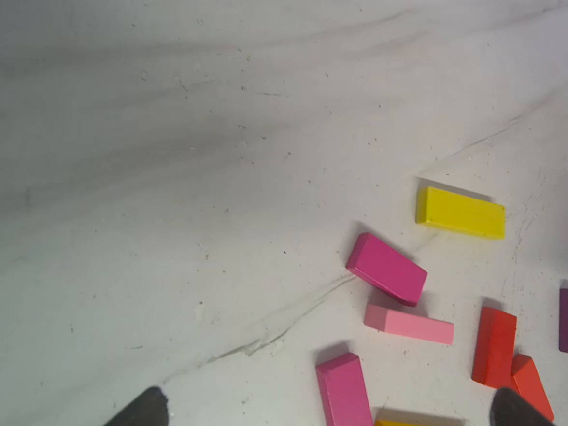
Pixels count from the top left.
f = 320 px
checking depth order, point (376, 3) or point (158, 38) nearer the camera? Point (158, 38).
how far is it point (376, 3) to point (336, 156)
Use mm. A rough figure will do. ~140 mm.
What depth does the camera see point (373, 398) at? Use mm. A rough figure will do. ~231 mm.
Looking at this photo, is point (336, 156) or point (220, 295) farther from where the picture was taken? Point (336, 156).
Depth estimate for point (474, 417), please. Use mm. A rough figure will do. ~252 mm.
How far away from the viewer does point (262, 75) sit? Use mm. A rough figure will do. ~243 mm.
